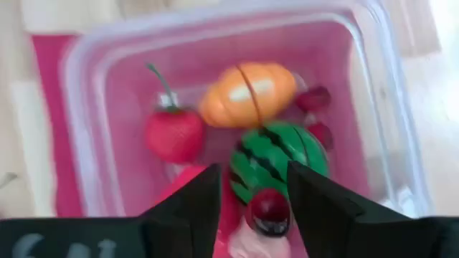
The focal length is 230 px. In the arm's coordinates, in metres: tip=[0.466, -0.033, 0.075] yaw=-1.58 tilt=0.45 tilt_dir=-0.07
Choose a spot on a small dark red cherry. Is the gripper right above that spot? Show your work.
Small dark red cherry: pixel (271, 208)
Where the gripper would land: (249, 169)
Error right in the image: about 0.010 m
Error up in the image: about -0.020 m
Image right, in the arm's axes = (cos(yaw), sin(yaw)) = (cos(-1.58), sin(-1.58)) = (-0.009, -1.000)
Image up, in the arm's axes = (-sin(yaw), cos(yaw)) = (1.000, -0.009)
Move = error right * image right + error up * image up = 0.010 * (-0.009, -1.000) + (-0.020) * (1.000, -0.009) = (-0.020, -0.010) m
New position = tip + move = (0.466, -0.033) + (-0.020, -0.010) = (0.446, -0.043) m
Distance to move = sqrt((-0.020)^2 + (-0.010)^2) = 0.022 m
Lined up (within 0.02 m)? 0.022 >= 0.02, so no
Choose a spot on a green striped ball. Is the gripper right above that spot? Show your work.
Green striped ball: pixel (276, 155)
Where the gripper would land: (249, 169)
Error right in the image: about 0.014 m
Error up in the image: about 0.007 m
Image right, in the arm's axes = (cos(yaw), sin(yaw)) = (cos(-1.58), sin(-1.58)) = (-0.009, -1.000)
Image up, in the arm's axes = (-sin(yaw), cos(yaw)) = (1.000, -0.009)
Move = error right * image right + error up * image up = 0.014 * (-0.009, -1.000) + 0.007 * (1.000, -0.009) = (0.007, -0.014) m
New position = tip + move = (0.466, -0.033) + (0.007, -0.014) = (0.473, -0.047) m
Distance to move = sqrt(0.007^2 + (-0.014)^2) = 0.016 m
Lined up (within 0.02 m)? 0.016 < 0.02, so yes
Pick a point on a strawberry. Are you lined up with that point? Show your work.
Strawberry: pixel (174, 134)
Where the gripper would land: (249, 169)
Error right in the image: about -0.045 m
Error up in the image: about 0.021 m
Image right, in the arm's axes = (cos(yaw), sin(yaw)) = (cos(-1.58), sin(-1.58)) = (-0.009, -1.000)
Image up, in the arm's axes = (-sin(yaw), cos(yaw)) = (1.000, -0.009)
Move = error right * image right + error up * image up = -0.045 * (-0.009, -1.000) + 0.021 * (1.000, -0.009) = (0.021, 0.045) m
New position = tip + move = (0.466, -0.033) + (0.021, 0.045) = (0.487, 0.012) m
Distance to move = sqrt(0.021^2 + 0.045^2) = 0.050 m
Lined up (within 0.02 m)? 0.050 >= 0.02, so no
